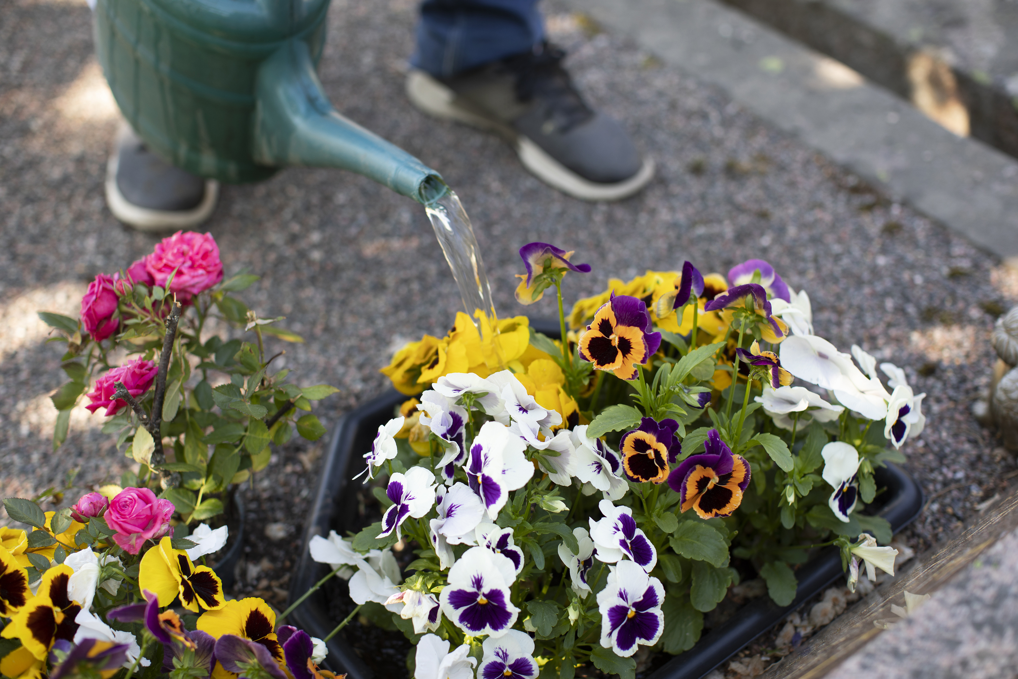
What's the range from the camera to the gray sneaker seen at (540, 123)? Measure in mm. 1031 millimetres
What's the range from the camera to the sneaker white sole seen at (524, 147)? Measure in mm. 1056 millimetres
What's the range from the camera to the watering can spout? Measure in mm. 728 millimetres
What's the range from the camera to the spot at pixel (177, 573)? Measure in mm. 535 millimetres
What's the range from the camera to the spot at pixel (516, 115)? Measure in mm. 1047 millimetres
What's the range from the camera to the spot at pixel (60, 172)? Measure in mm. 1013 millimetres
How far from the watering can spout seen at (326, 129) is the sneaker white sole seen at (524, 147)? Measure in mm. 361 millimetres
